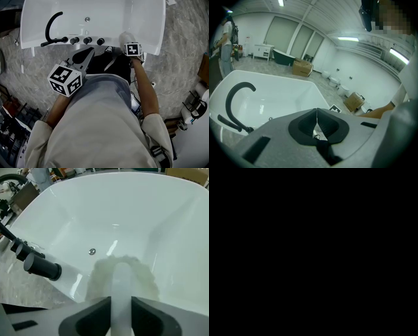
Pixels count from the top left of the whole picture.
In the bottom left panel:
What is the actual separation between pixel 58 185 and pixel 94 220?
571 mm

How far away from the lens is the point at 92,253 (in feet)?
2.681

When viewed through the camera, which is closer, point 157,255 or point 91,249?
point 157,255

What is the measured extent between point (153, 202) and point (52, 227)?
1.073 m

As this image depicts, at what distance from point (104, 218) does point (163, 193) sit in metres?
0.565

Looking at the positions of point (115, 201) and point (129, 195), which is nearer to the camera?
point (129, 195)

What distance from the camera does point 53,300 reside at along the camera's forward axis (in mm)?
831

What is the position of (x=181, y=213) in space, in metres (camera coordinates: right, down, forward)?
(0.500, -0.269, 0.432)

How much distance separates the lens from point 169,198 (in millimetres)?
436

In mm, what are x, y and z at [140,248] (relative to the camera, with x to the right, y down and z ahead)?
(294, -33, 697)

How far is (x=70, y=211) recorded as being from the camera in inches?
40.37

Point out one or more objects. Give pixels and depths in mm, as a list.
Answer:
- white bathtub (166, 220): 550 mm

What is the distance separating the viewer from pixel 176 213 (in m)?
0.469

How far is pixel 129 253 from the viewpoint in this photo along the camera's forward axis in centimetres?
71.1

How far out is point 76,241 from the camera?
94.7cm

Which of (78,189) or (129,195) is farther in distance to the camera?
(78,189)

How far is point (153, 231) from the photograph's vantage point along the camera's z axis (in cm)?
68.2

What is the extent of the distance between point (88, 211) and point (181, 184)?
0.830 metres
